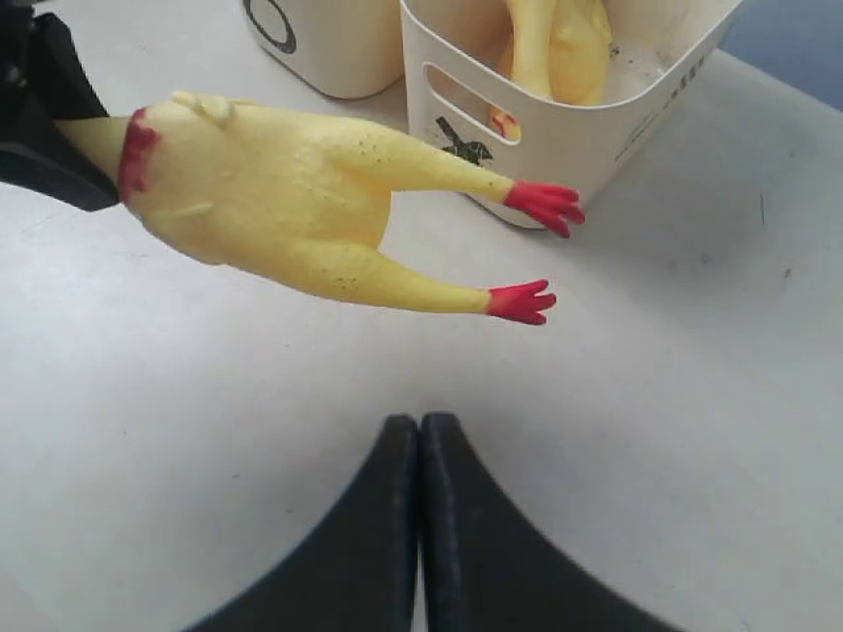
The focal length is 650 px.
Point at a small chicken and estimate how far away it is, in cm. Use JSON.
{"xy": [277, 194], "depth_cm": 22.4}
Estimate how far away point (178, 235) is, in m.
0.231
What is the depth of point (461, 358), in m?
0.442
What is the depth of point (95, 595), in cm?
37.2
